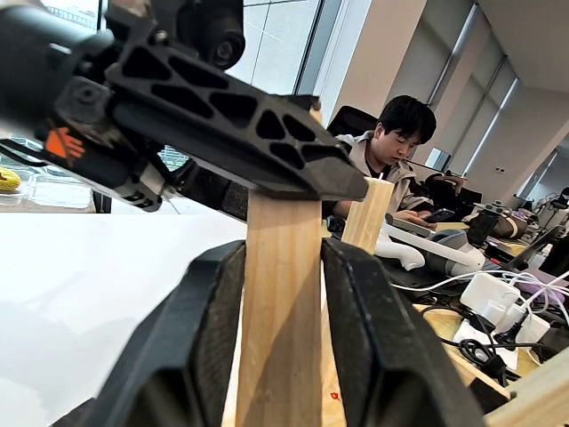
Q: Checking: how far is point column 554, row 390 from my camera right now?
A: Around 0.151 m.
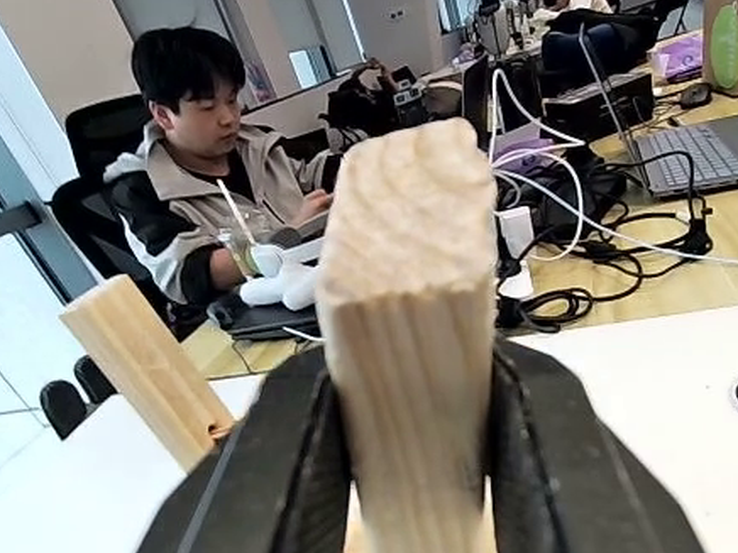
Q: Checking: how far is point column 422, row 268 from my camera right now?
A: Around 0.072 m.
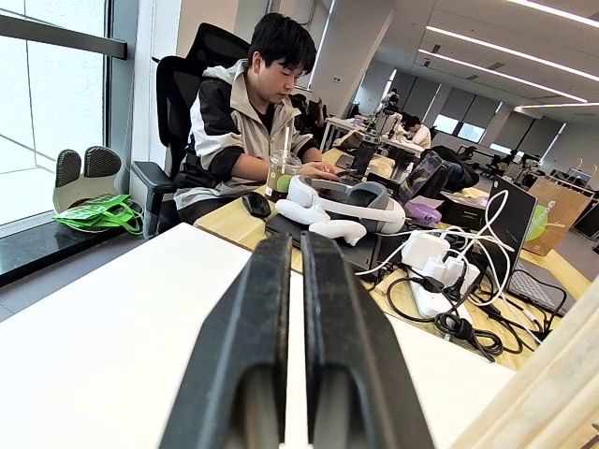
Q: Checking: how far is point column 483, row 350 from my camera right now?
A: Around 0.479 m.
